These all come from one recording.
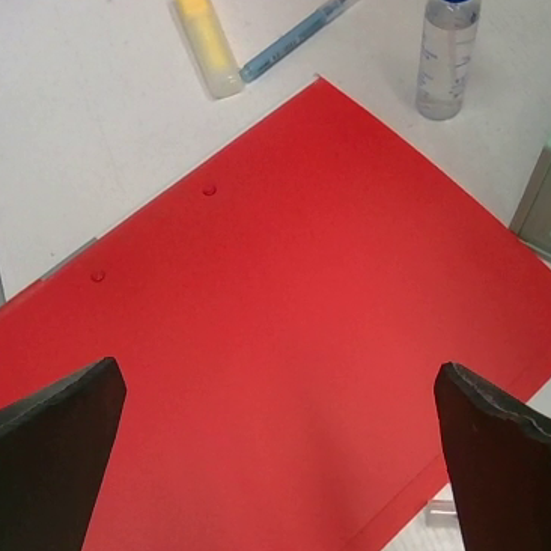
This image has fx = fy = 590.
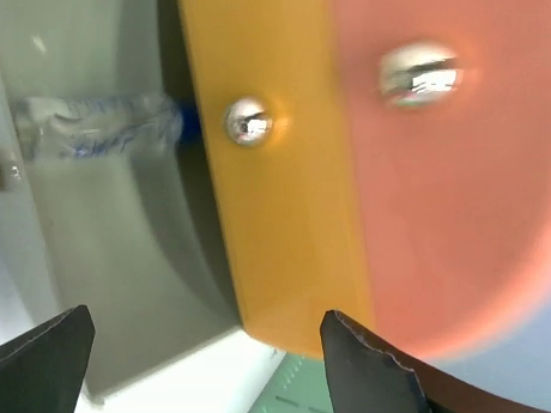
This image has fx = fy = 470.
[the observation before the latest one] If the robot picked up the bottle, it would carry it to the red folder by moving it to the left in the frame.
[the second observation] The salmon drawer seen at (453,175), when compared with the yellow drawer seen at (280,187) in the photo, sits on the right.
